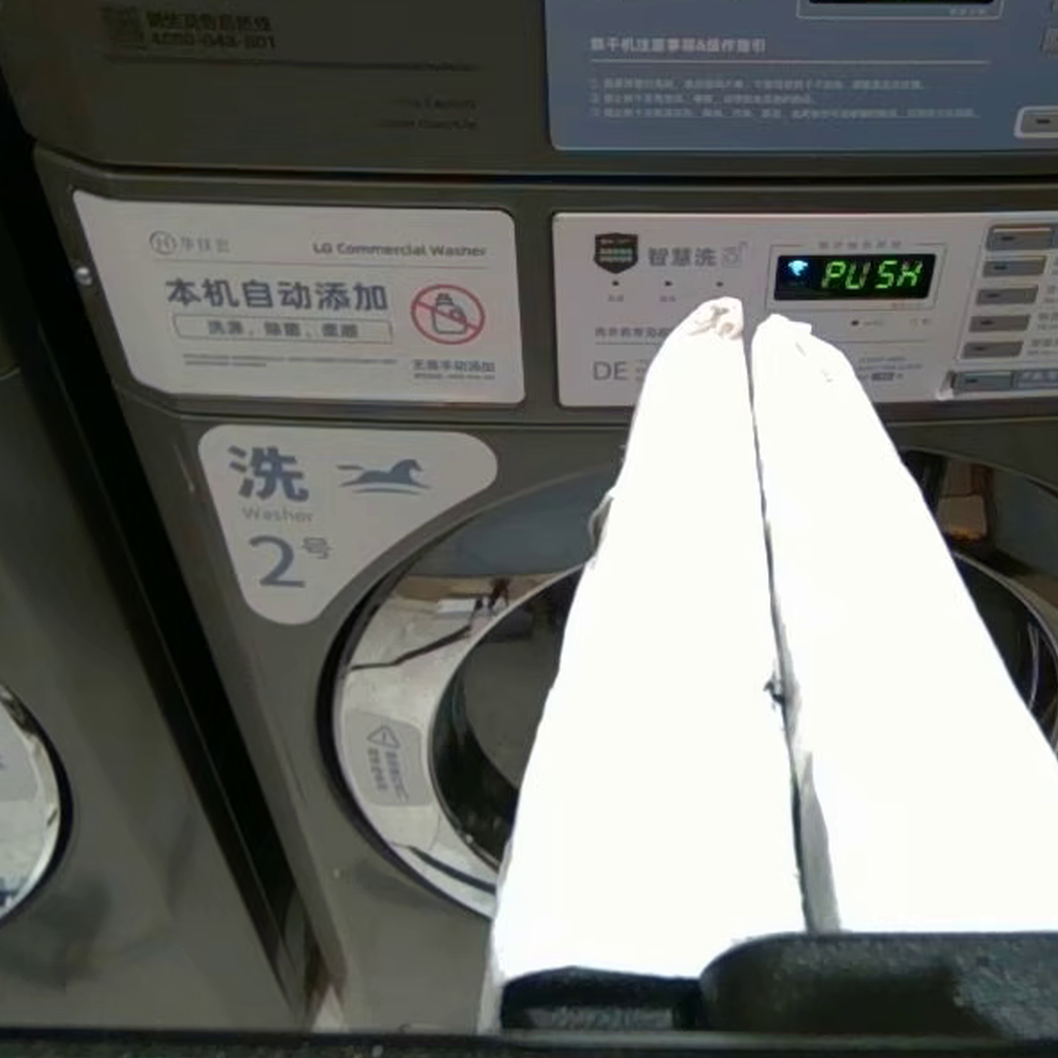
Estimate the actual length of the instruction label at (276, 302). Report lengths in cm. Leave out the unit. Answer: 18
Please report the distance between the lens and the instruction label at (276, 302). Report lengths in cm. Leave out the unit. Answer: 52
